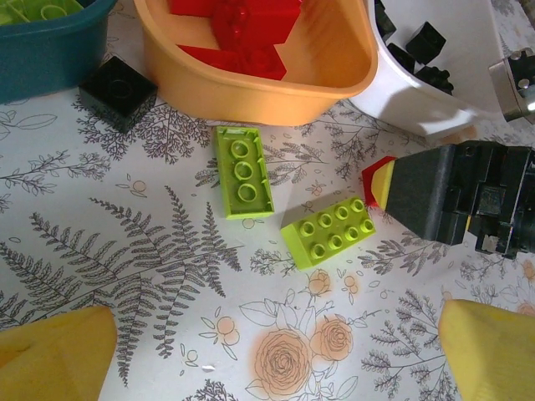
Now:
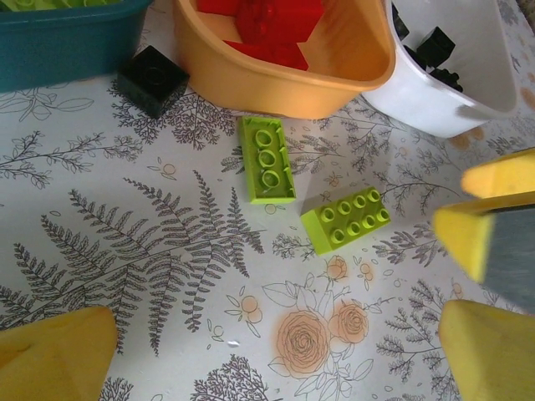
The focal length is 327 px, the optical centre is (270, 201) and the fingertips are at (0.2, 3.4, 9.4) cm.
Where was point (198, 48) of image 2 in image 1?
[163, 60]
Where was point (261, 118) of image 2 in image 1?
[237, 127]
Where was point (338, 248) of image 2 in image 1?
[319, 263]
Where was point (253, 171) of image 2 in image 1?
[228, 185]
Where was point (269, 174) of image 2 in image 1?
[246, 187]
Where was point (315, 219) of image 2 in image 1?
[294, 233]
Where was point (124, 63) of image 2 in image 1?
[87, 75]
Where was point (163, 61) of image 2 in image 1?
[128, 72]
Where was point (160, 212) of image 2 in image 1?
[130, 233]
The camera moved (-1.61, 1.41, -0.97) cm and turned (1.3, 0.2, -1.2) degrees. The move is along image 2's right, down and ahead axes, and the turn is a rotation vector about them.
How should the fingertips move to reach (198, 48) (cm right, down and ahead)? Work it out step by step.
Match in image 1: (163, 60)
Lens distortion: small
Corrected for the turn = (163, 60) rotated by (-1.3, -0.2, 1.2) degrees = (166, 66)
Parallax in x = 166 - 198 = -32 px
Pixels from centre = 166 - 270 = -104 px
Depth = (focal length · move right - pixels from centre · move ahead) / parallax = (327 · (-1.61) - (-104) · (-0.97)) / (-32) = (-526.47 - 100.88) / (-32) = -627.35 / (-32) = 19.6 cm
Right of the camera = (x - centre x) · depth / focal length = (198 - 270) · 19.6 / 327 = -4.3 cm
Down from the camera = (y - centre y) · depth / focal length = (48 - 201) · 19.6 / 327 = -9.2 cm
From the fingertips = (right, down, depth) - fingertips = (-4.3, -9.2, 19.6) - (0.2, 3.4, 9.4) = (-4.5, -12.6, 10.2) cm
Is that point where the fingertips would close? no
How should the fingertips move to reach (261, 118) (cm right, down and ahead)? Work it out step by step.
Match in image 1: (237, 127)
Lens distortion: small
Corrected for the turn = (237, 127) rotated by (-1.3, -0.2, 1.2) degrees = (237, 134)
Parallax in x = 237 - 261 = -24 px
Pixels from centre = 237 - 270 = -33 px
Depth = (focal length · move right - pixels from centre · move ahead) / parallax = (327 · (-1.61) - (-33) · (-0.97)) / (-24) = (-526.47 - 32.01) / (-24) = -558.48 / (-24) = 23.3 cm
Right of the camera = (x - centre x) · depth / focal length = (261 - 270) · 23.3 / 327 = -0.6 cm
Down from the camera = (y - centre y) · depth / focal length = (118 - 201) · 23.3 / 327 = -5.9 cm
From the fingertips = (right, down, depth) - fingertips = (-0.6, -5.9, 23.3) - (0.2, 3.4, 9.4) = (-0.8, -9.3, 13.9) cm
Is that point where the fingertips would close? no
